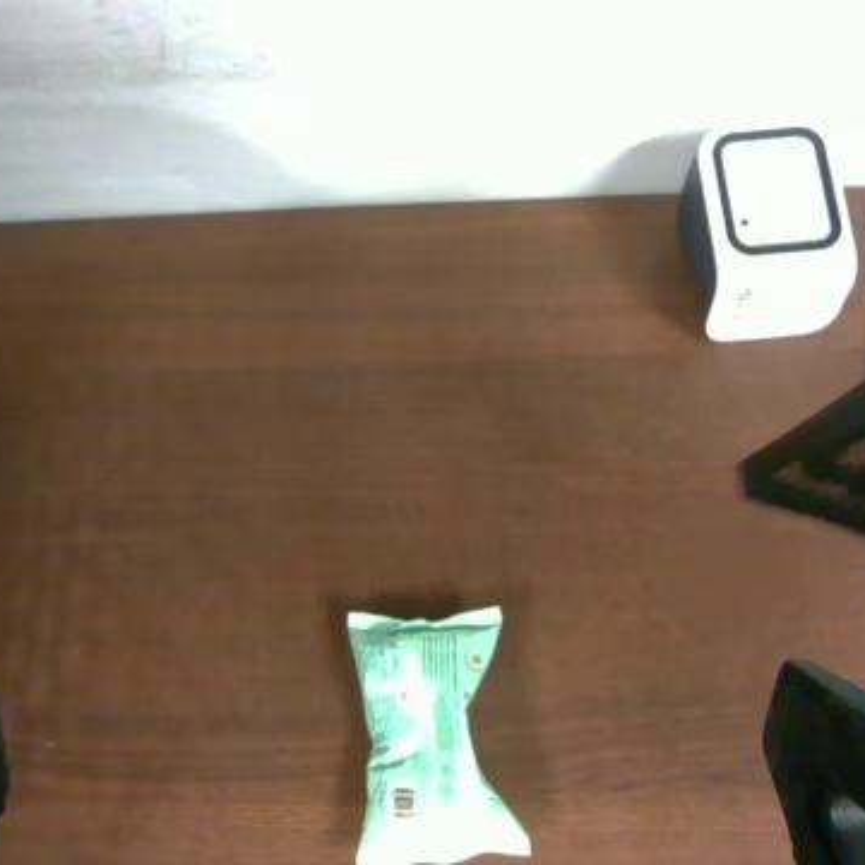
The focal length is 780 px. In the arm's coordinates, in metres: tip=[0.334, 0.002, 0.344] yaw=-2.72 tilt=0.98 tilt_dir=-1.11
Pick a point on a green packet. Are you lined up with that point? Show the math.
Green packet: at (438, 815)
Where the gripper would land if lowered vertically: (425, 844)
Error right in the image ~ 0.006 m
Error up in the image ~ 0.011 m
Image right, in the arm's axes = (cos(yaw), sin(yaw)) = (cos(-2.72), sin(-2.72)) = (-0.912, -0.409)
Image up, in the arm's axes = (-sin(yaw), cos(yaw)) = (0.409, -0.912)
Move = error right * image right + error up * image up = 0.006 * (-0.912, -0.409) + 0.011 * (0.409, -0.912) = (-0.001, -0.012) m
Goal = tip + move = (0.334, 0.002) + (-0.001, -0.012) = (0.333, -0.010) m
Length of the move = sqrt((-0.001)**2 + (-0.012)**2) = 0.012 m
Lined up (within 0.02 m)? 0.012 < 0.02, so yes
